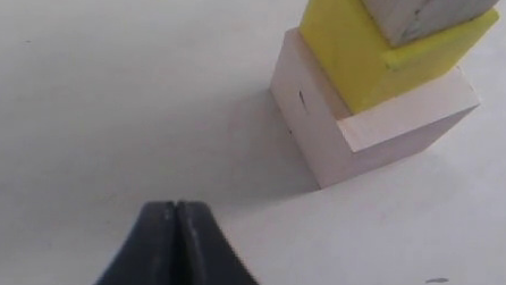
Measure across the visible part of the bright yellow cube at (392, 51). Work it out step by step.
Real size ≈ 8.0 cm
Opposite edges: (302, 22), (448, 69)
Size in pixels = sqrt((448 - 302)^2 + (69 - 22)^2) = 153 px
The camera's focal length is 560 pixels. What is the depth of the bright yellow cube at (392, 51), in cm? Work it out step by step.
Distance = focal length * real size / size in pixels = 560 * 8.0 / 153 = 29.3 cm
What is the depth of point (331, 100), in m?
0.309
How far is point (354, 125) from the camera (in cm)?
30.4
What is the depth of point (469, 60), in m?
0.406
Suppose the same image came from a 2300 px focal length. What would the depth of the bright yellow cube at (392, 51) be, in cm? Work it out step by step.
Distance = focal length * real size / size in pixels = 2300 * 8.0 / 153 = 120.3 cm
